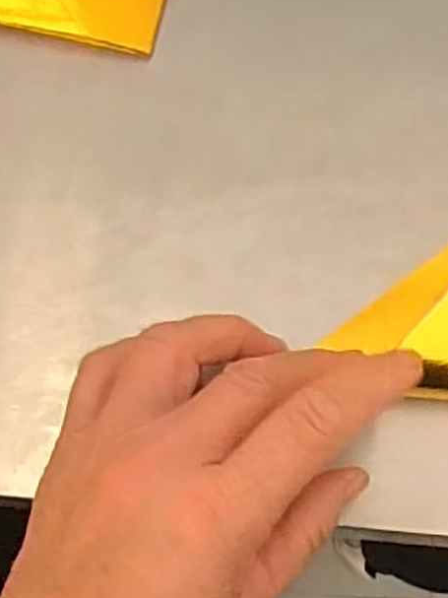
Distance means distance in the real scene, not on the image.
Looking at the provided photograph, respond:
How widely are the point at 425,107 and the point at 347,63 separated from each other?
0.038 metres

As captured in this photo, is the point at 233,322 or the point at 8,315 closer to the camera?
the point at 233,322

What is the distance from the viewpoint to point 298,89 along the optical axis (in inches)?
13.06

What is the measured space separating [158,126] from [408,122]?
0.102 m

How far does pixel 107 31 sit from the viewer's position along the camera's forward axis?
1.092 ft

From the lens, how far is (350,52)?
33.8 centimetres

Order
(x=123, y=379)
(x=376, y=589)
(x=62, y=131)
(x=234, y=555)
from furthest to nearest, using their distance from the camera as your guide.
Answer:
1. (x=376, y=589)
2. (x=62, y=131)
3. (x=123, y=379)
4. (x=234, y=555)

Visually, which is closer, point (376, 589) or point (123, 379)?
point (123, 379)

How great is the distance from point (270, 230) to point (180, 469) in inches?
4.72

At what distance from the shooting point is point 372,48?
33.9 cm

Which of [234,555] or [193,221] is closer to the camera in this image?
[234,555]

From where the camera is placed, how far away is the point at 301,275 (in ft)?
0.988

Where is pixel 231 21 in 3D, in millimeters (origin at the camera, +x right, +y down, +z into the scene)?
(4, -115, 340)

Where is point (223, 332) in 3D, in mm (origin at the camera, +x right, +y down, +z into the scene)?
(0, 11, 259)

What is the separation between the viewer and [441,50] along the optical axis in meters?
0.338

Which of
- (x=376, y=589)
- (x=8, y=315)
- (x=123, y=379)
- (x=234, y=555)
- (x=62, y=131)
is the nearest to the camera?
(x=234, y=555)

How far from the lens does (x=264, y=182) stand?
0.317m

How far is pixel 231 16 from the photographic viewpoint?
13.42 inches

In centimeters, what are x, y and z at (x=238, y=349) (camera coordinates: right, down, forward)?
(0.5, 1.7, 26.2)

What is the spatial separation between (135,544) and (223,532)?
2.5 cm

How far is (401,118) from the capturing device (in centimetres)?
32.6

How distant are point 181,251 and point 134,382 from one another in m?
0.074

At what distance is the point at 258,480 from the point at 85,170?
15.9 cm
